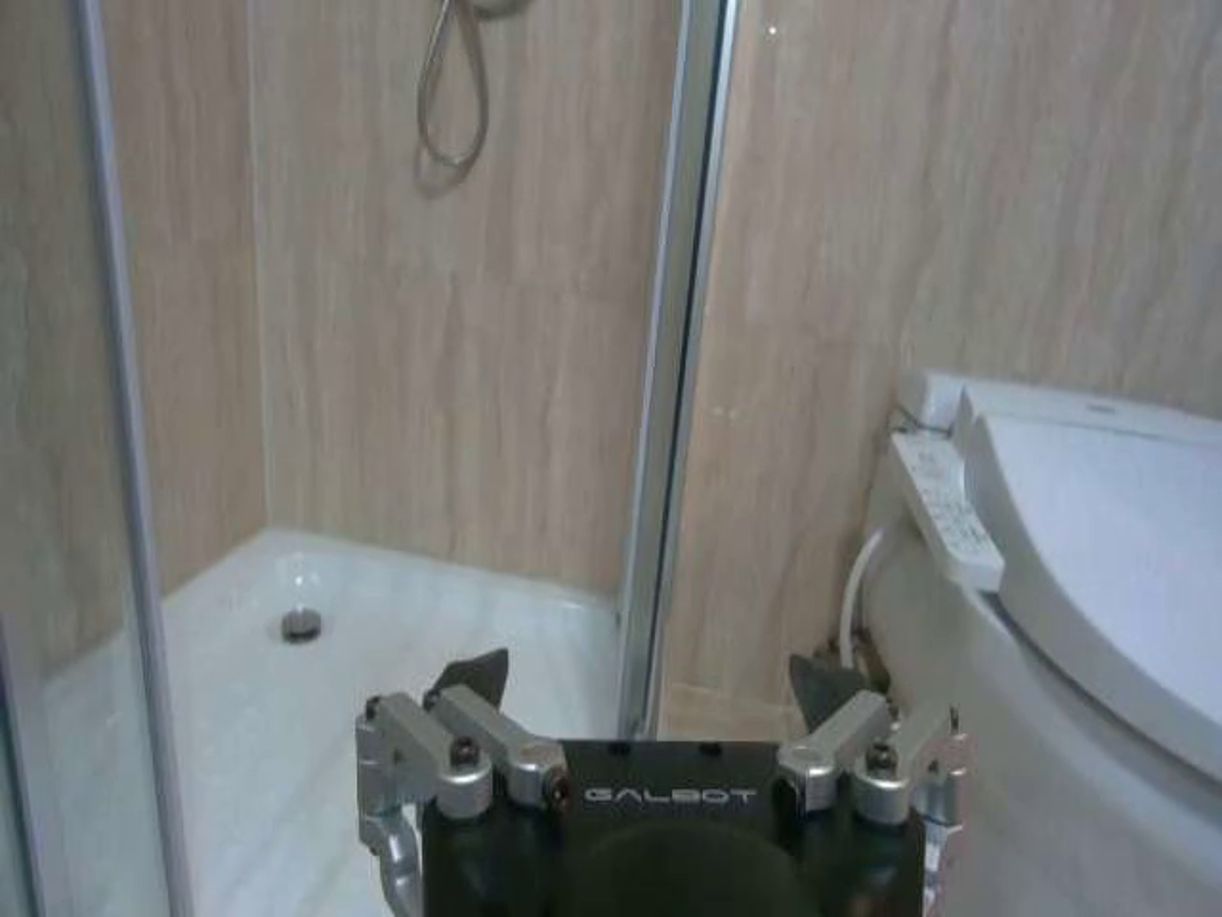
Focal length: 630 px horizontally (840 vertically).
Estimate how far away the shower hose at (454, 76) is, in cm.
115.5
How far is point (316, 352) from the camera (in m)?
1.265
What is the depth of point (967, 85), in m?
1.080
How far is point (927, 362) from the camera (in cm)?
117.4
